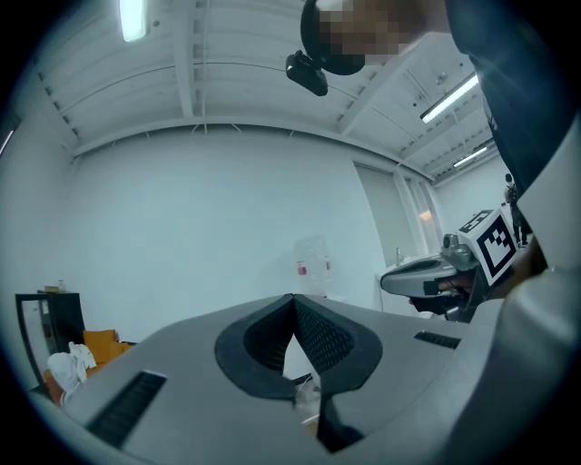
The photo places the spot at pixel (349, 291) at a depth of 1.3m.
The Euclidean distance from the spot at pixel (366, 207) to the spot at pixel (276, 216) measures 1.3m.
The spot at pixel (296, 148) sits 1.7m from the camera.
